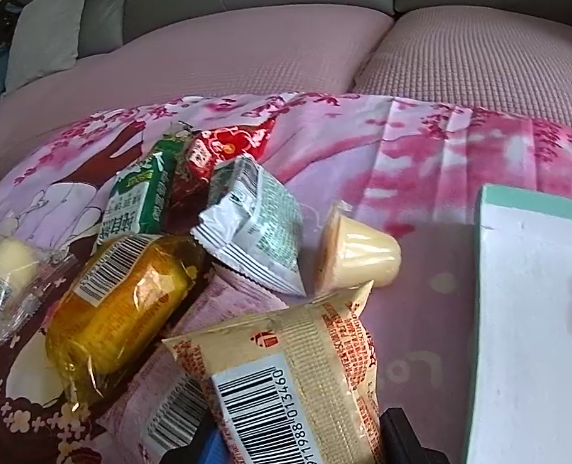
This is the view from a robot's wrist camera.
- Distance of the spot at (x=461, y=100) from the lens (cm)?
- 35 centimeters
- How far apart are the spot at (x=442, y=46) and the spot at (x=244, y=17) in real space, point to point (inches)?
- 19 inches
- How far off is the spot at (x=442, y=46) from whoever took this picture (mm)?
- 443 millimeters
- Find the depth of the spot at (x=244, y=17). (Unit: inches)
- 29 inches
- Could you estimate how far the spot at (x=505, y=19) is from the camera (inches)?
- 22 inches
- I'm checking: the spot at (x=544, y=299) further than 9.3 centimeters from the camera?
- yes
